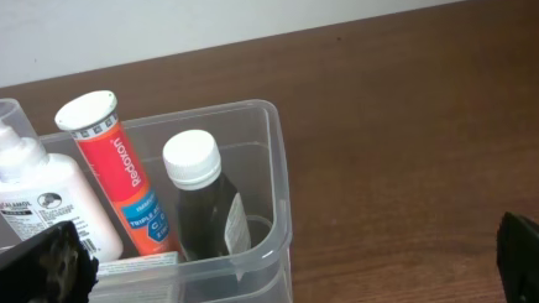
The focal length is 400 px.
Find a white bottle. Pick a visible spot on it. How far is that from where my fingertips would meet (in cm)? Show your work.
Where the fingertips would meet: pixel (272, 243), depth ≈ 9.5 cm
White bottle: pixel (36, 188), depth ≈ 24.7 cm
Forward = object depth − fingertip depth = 24.7 − 9.5 = 15.2 cm
Right of the fingertips ≈ -14.7 cm
Down from the fingertips ≈ 2.2 cm
Straight-line distance = √(forward² + right² + down²) = √(15.2² + (-14.7)² + 2.2²) = 21.3 cm
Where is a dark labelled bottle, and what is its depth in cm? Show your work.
Pixel: (212, 217)
Opposite edges: (178, 199), (235, 187)
Apparent span = √((235 − 178)² + (199 − 187)²) = 58 px
Physical span ≈ 3.5 cm
Distance from the camera = focal length × physical span ÷ apparent span = 400 × 3.5 ÷ 58 = 24.1 cm
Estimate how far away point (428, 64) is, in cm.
47.5
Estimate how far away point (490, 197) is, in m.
0.302
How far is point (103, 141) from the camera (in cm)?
22.7
